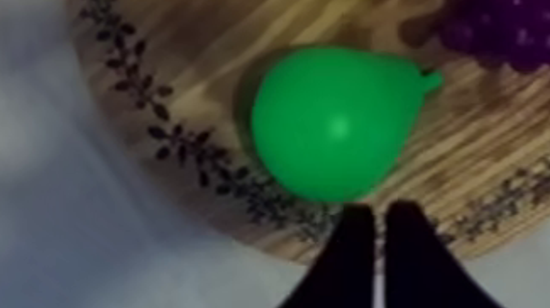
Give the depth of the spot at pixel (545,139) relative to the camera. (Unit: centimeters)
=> 32.8 centimeters
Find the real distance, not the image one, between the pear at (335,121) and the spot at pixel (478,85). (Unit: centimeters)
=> 9.8 centimeters
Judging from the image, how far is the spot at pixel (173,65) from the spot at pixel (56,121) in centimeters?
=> 7.1 centimeters
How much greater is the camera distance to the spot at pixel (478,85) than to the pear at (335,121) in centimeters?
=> 5.2 centimeters
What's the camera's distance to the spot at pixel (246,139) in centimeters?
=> 33.2 centimeters
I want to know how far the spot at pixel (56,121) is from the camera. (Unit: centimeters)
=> 33.3 centimeters
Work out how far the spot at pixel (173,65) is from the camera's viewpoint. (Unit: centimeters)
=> 32.4 centimeters
